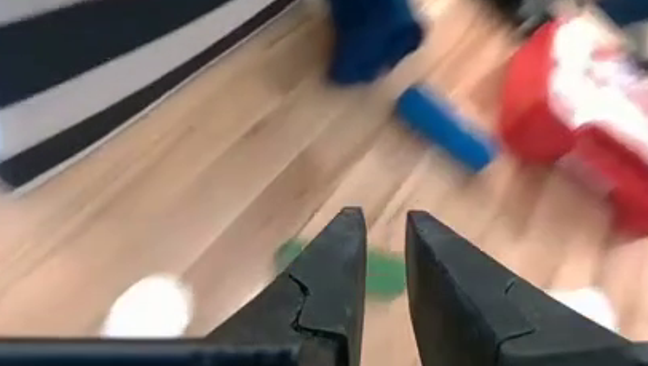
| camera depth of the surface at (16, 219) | 0.33 meters. |
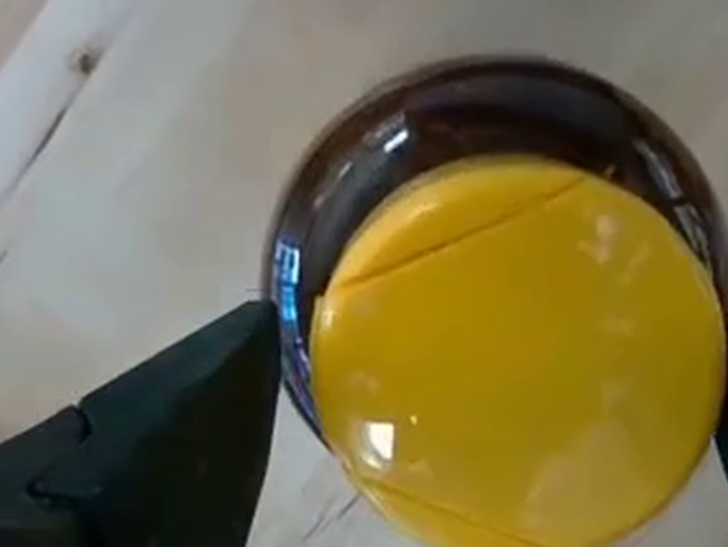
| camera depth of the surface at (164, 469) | 0.07 meters. |
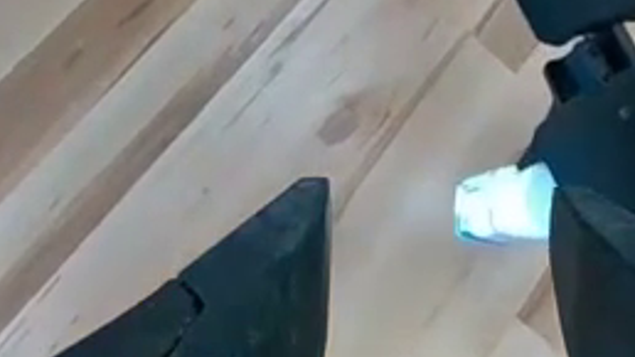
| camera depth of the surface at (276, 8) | 0.47 meters. |
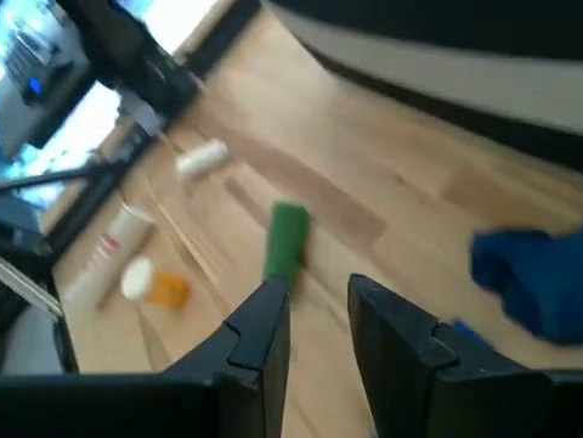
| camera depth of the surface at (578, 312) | 0.22 meters. |
